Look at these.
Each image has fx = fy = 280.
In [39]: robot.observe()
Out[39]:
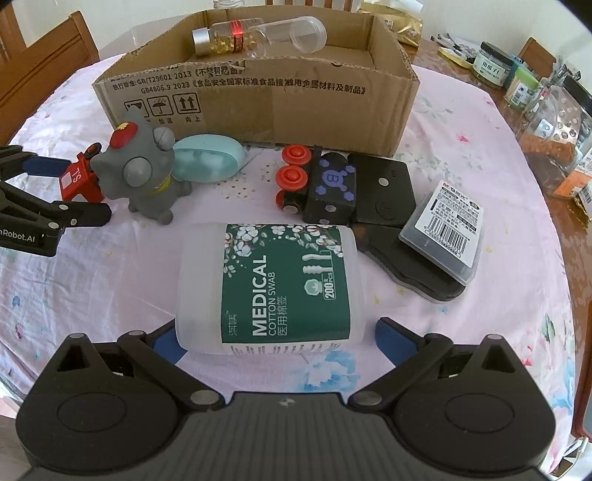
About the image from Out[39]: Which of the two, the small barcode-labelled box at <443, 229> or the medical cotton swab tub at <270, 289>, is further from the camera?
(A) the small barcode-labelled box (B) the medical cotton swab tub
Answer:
A
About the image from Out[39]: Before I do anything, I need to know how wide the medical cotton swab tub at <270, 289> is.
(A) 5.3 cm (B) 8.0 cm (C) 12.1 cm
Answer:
B
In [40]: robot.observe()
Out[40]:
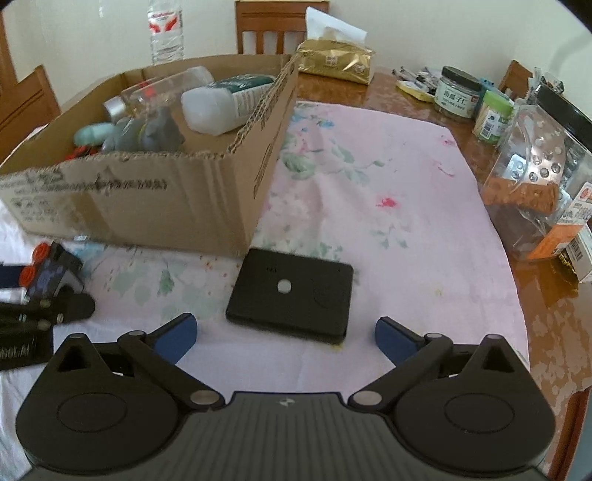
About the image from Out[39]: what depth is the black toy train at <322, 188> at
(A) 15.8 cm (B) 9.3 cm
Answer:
A
